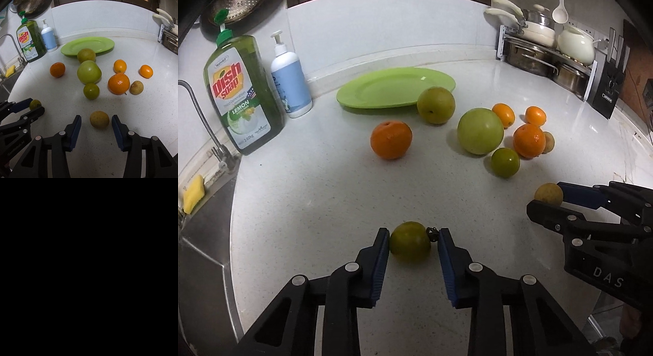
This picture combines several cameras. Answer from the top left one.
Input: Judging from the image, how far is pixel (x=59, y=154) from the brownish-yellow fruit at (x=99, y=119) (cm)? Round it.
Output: Straight line: 7 centimeters.
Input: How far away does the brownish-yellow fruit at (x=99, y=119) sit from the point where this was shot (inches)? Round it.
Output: Roughly 4 inches from the viewpoint.
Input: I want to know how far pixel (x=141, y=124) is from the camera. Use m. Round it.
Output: It's about 0.11 meters away.
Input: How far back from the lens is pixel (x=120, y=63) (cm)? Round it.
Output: Pixel (x=120, y=63) sits about 18 centimeters away.
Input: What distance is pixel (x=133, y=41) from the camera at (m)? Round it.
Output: I'd say 0.37 meters.
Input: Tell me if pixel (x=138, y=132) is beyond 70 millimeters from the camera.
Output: yep
